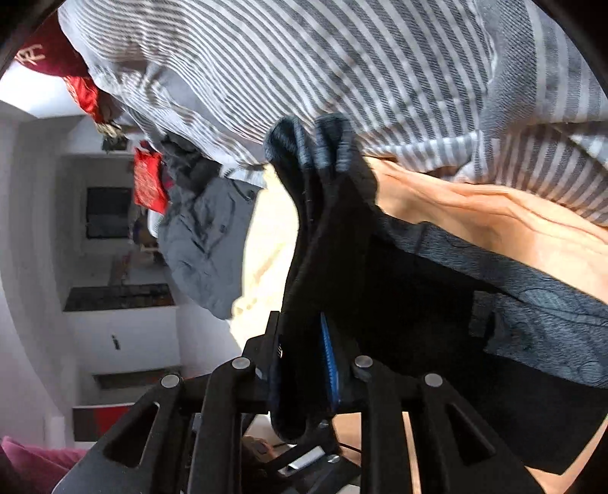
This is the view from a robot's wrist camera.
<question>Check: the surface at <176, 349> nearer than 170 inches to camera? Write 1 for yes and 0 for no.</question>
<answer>1</answer>
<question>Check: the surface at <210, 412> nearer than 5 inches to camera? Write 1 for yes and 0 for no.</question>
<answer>1</answer>
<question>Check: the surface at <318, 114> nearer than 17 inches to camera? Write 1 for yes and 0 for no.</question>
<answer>1</answer>
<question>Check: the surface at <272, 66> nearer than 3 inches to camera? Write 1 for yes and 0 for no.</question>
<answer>0</answer>
